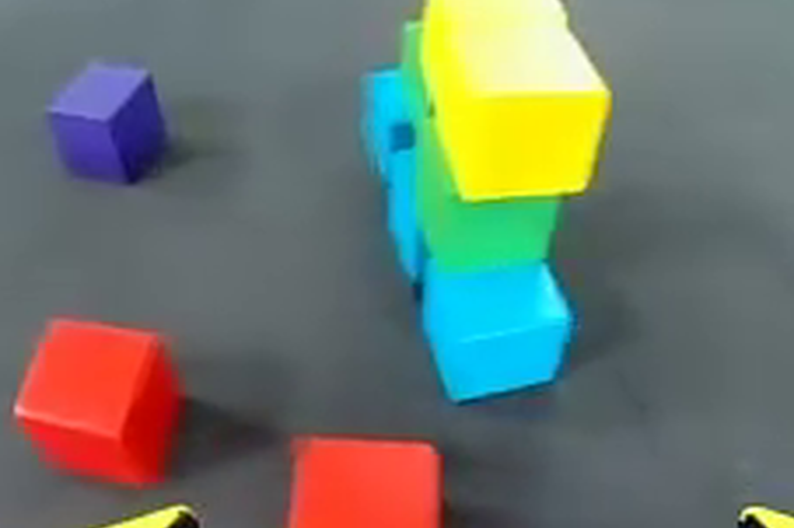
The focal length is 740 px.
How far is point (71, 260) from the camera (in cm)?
21.6
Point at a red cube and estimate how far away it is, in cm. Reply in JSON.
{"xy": [369, 494], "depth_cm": 14.7}
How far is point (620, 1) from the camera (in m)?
0.375
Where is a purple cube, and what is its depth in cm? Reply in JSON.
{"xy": [110, 131], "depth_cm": 22.4}
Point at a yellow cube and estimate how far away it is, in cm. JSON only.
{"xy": [522, 103], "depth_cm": 15.1}
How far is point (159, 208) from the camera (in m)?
0.236
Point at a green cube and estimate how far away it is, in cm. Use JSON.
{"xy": [466, 232], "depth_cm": 18.1}
